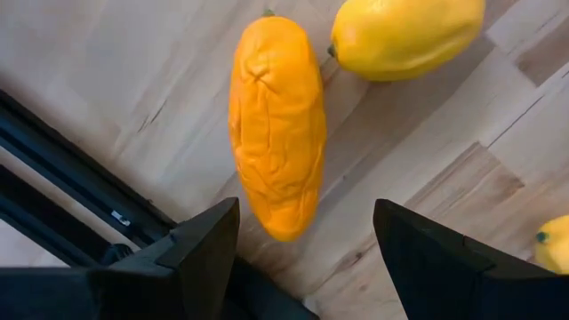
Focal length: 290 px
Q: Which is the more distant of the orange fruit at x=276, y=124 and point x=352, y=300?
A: Point x=352, y=300.
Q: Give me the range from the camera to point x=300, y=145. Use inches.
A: 5.3 in.
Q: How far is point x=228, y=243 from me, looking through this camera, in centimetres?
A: 9.0 cm.
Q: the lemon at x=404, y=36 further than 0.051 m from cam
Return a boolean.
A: True
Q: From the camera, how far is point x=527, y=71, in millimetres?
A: 156 mm.
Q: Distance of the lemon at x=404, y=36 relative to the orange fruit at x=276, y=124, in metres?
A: 0.065 m.
